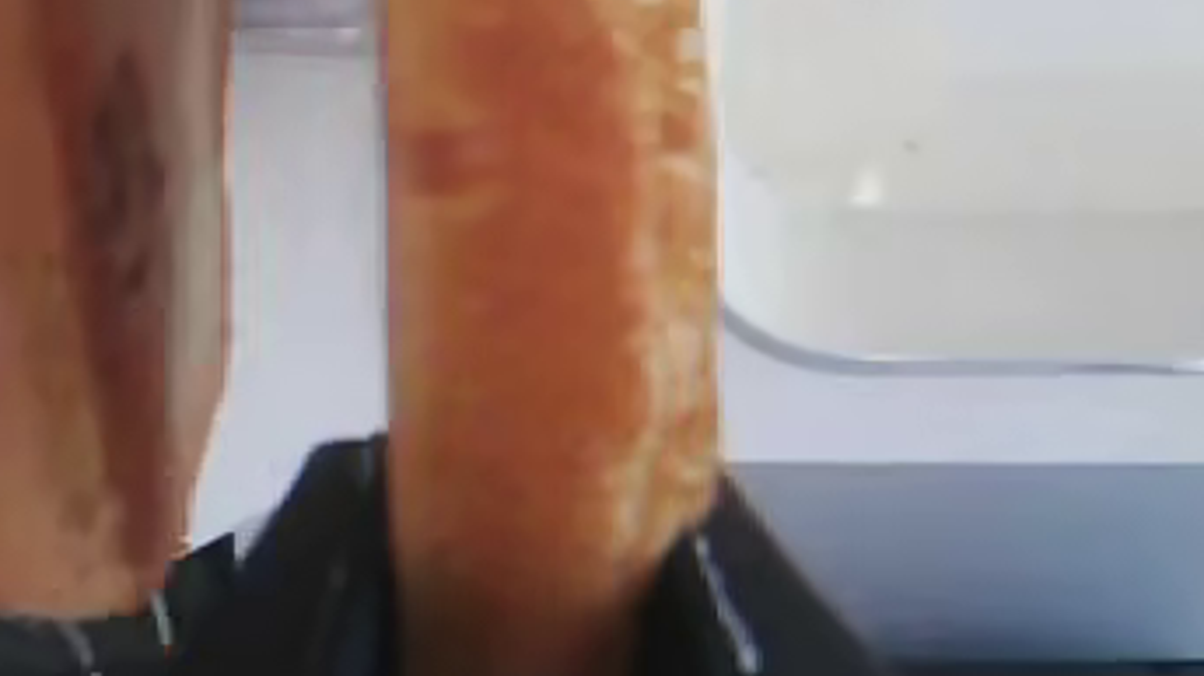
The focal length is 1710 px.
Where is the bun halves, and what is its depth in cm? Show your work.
Position in the image: (530, 141)
Opposite edges: (387, 171), (716, 157)
Size in the image = sqrt((716 - 387)^2 + (171 - 157)^2) = 329 px
Real size ≈ 1.7 cm
Depth = focal length * real size / size in the image = 1710 * 1.7 / 329 = 8.8 cm
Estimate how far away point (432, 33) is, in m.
0.089
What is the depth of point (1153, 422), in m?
0.256
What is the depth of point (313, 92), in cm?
22.5
